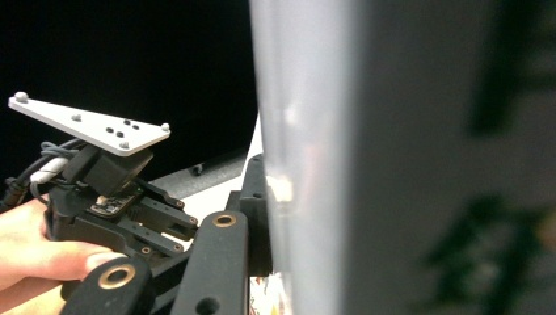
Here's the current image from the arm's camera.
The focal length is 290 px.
Looking at pixel <224, 130> and pixel <126, 78>, the one further back is pixel <224, 130>.
As for pixel <196, 264> and pixel <161, 37>, the farther away is pixel <161, 37>.
Measured from the camera, pixel <130, 226> is 20.5cm away.
Pixel <28, 146> lies at roughly 97.9cm from the camera.
